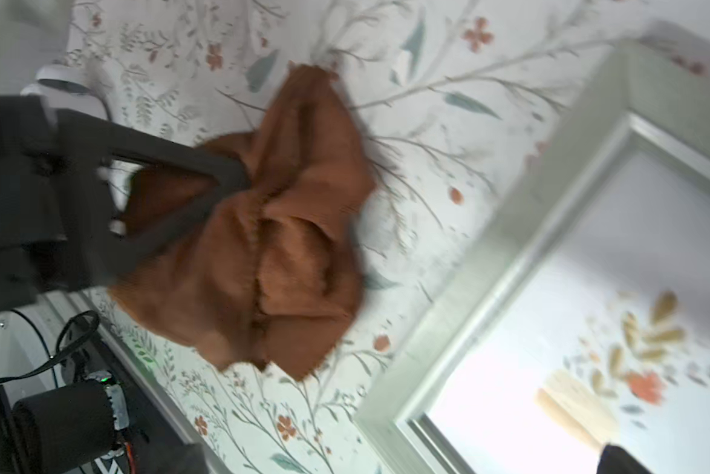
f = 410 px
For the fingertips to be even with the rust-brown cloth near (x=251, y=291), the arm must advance 111 millimetres.
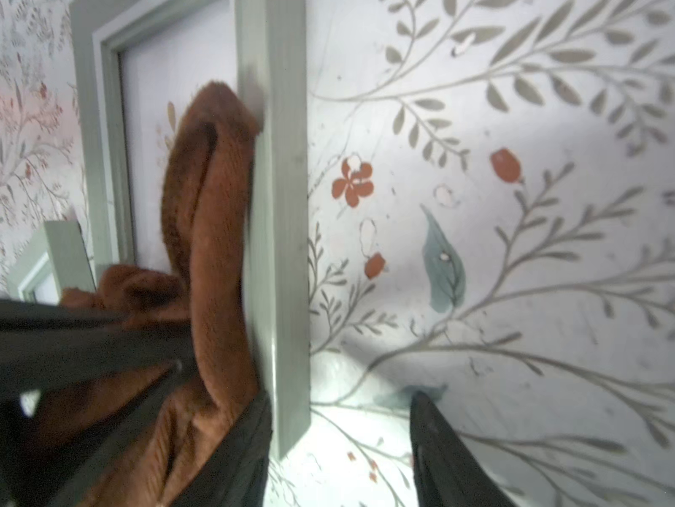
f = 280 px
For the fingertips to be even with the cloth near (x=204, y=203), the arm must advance 31 millimetres.
